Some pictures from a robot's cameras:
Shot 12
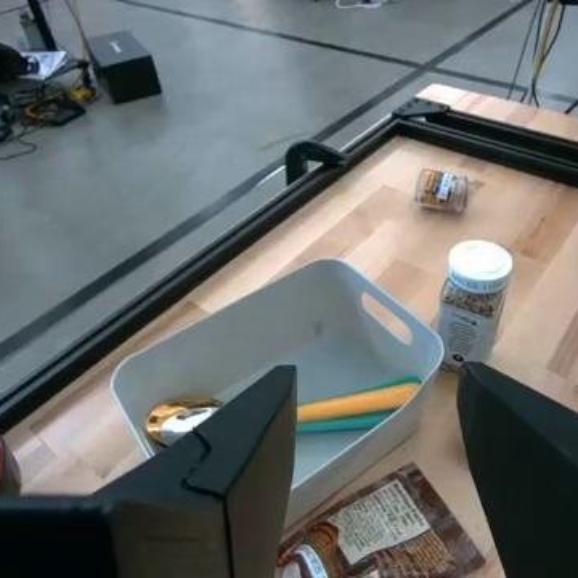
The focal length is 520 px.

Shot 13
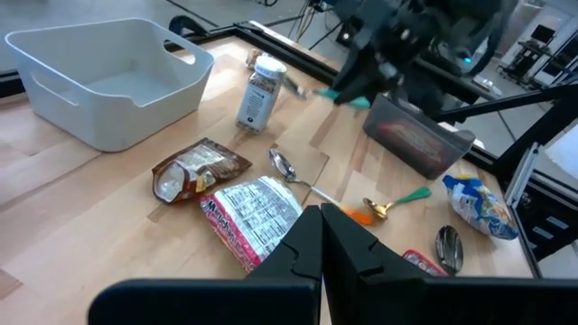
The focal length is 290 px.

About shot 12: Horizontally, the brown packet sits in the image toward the right.
